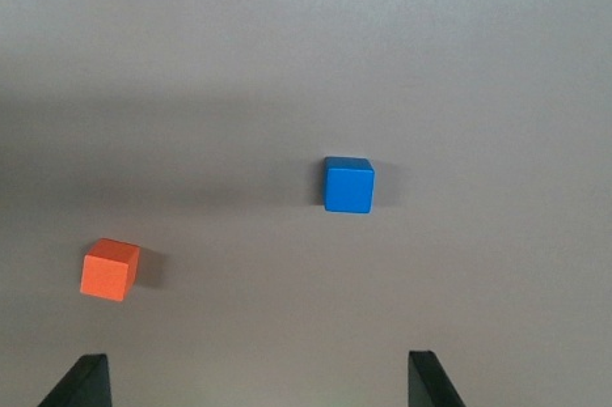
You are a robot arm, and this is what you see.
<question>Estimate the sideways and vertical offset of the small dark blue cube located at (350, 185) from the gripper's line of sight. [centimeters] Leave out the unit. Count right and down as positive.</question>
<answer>(+7.5, -0.7)</answer>
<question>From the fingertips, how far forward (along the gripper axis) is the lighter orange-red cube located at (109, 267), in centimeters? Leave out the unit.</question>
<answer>39.7</answer>
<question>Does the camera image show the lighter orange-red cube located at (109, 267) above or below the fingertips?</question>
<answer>above</answer>
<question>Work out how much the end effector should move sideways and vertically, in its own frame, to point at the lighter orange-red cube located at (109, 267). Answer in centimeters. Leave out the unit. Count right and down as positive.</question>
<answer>(-19.1, +8.9)</answer>
